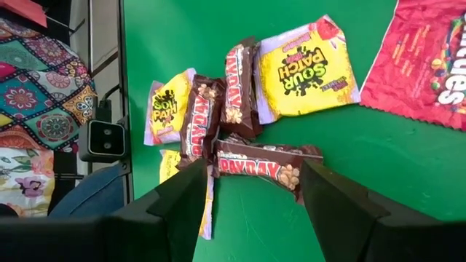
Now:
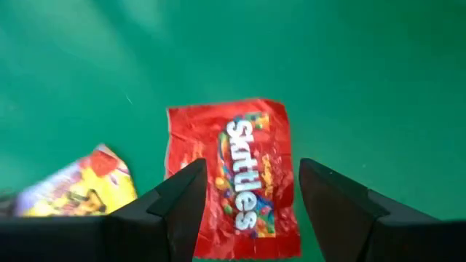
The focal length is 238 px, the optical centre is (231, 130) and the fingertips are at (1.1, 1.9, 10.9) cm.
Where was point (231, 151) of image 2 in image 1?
[462, 38]
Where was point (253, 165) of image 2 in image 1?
out of view
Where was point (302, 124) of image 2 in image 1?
out of view
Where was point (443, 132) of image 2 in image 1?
out of view
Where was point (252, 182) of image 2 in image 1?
out of view
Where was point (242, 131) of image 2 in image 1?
out of view
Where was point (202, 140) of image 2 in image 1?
[431, 23]
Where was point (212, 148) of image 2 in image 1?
[440, 31]
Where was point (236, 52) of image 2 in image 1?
out of view
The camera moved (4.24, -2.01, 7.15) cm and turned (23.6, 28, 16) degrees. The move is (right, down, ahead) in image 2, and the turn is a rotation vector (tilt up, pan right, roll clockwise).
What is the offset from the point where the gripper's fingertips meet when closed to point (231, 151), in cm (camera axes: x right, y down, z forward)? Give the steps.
Same point in image 1: (462, 38)
Lens distortion: small
Without the rotation = (462, 38) rotated by (-23.6, -28, -16) degrees = (280, 121)
Parallax in x = 280 − 231 = 49 px
Pixels from centre = 280 − 231 = 49 px
Depth = (focal length × move right − pixels from centre × move ahead) ÷ parallax = (238 × 4.24 − 49 × 7.15) ÷ 49 = (1009.12 − 350.35) ÷ 49 = 658.77 ÷ 49 = 13.4 cm
Right of the camera = (x − centre x) × depth ÷ focal length = (231 − 231) × 13.4 ÷ 238 = 0.0 cm
Down from the camera = (y − centre y) × depth ÷ focal length = (151 − 130) × 13.4 ÷ 238 = 1.2 cm
Offset = (right, down, depth) − fingertips = (0.0, 1.2, 13.4) − (1.1, 1.9, 10.9) = (-1.1, -0.7, 2.5) cm
Between the fingers? no
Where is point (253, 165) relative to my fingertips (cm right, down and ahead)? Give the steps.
Same point in image 1: out of view, so can't triangulate
Estimated depth ≈ 12.5 cm
Right of the camera = (x − centre x) × depth ÷ focal length = (253 − 231) × 12.5 ÷ 238 = 1.2 cm
Down from the camera = (y − centre y) × depth ÷ focal length = (165 − 130) × 12.5 ÷ 238 = 1.8 cm
Offset = (right, down, depth) − fingertips = (1.2, 1.8, 12.5) − (1.1, 1.9, 10.9) = (0.1, -0.1, 1.6) cm
Between the fingers? maybe
